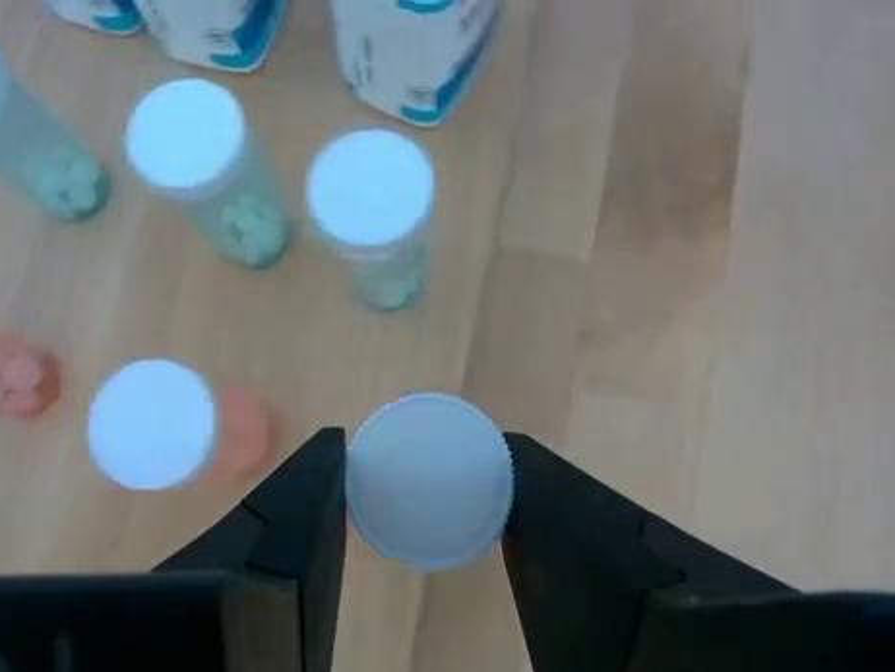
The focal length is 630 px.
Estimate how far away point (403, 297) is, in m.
0.18
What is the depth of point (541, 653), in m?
0.08
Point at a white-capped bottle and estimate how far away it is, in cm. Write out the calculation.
Position in the image: (425, 481)
Opposite edges: (430, 394), (430, 570)
Apparent span = 570 - 394 = 176 px
Physical span: about 2.6 cm
Distance from the camera = focal length * physical span / apparent span = 630 * 2.6 / 176 = 9.3 cm
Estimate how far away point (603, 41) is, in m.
0.25
